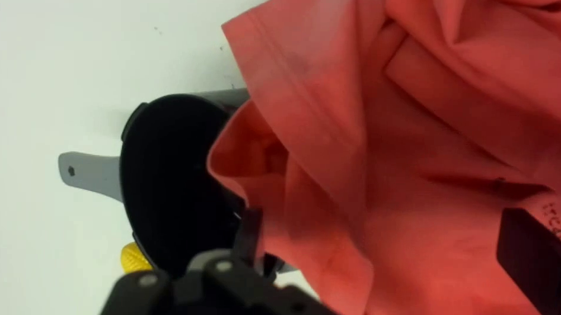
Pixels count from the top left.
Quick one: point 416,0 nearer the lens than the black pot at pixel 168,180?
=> Yes
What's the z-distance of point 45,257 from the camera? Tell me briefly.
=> The depth of point 45,257 is 48.1 centimetres.
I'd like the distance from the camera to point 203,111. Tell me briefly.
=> The distance between the lens and point 203,111 is 23.7 centimetres.
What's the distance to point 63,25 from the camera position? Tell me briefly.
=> The depth of point 63,25 is 37.1 centimetres.
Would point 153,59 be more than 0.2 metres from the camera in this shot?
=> Yes
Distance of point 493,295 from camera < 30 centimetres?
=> Yes
